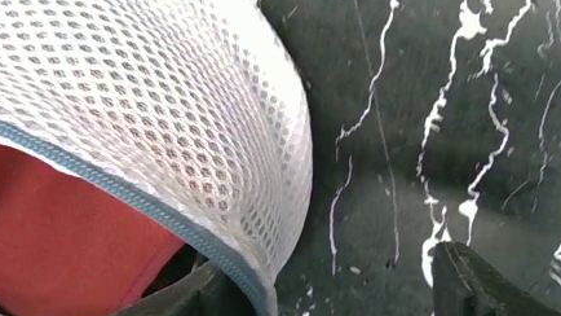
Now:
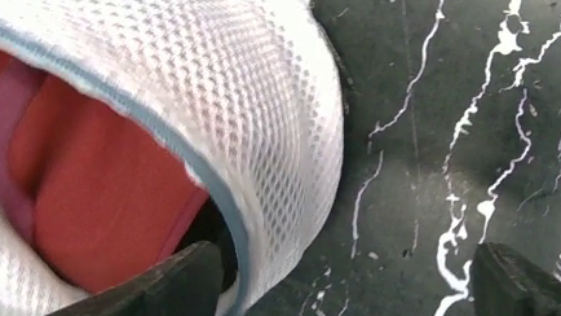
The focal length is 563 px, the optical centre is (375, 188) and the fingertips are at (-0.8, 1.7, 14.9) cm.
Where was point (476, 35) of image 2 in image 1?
[436, 20]
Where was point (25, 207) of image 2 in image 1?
out of view
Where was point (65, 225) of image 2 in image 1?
[12, 266]
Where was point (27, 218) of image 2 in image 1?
out of view
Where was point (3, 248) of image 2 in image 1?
out of view
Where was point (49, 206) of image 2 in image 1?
out of view
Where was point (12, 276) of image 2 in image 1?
out of view
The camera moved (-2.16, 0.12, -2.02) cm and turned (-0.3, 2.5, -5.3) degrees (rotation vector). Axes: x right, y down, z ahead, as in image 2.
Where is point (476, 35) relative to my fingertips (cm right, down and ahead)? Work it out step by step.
Same point in image 1: (436, 20)
Lens distortion: small
With the camera's turn undone = (436, 20) rotated by (0.3, -2.5, 5.3) degrees = (427, 23)
Shift in x = 427 − 476 = -49 px
Pixels from centre = 427 − 375 = 52 px
Depth = (focal length × move right − pixels from centre × move ahead) / shift = (563 × (-2.16) − 52 × (-2.02)) / (-49) = (-1216.08 − (-105.04)) / (-49) = -1111.04 / (-49) = 22.7 cm
Right of the camera = (x − centre x) × depth / focal length = (476 − 375) × 22.7 / 563 = 4.1 cm
Down from the camera = (y − centre y) × depth / focal length = (35 − 188) × 22.7 / 563 = -6.2 cm
From the fingertips = (right, down, depth) − fingertips = (4.1, -6.2, 22.7) − (-0.8, 1.7, 14.9) = (4.9, -7.9, 7.8) cm
Between the fingers? no
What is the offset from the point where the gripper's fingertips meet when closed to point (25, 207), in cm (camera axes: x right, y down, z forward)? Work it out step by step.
Same point in image 1: out of view, so can't triangulate
Estimated depth ≈ 21.6 cm
Right of the camera ≈ -13.6 cm
Down from the camera ≈ 0.8 cm
From the fingertips = (right, down, depth) − fingertips = (-13.6, 0.8, 21.6) − (-0.8, 1.7, 14.9) = (-12.8, -0.9, 6.7) cm
Between the fingers? no
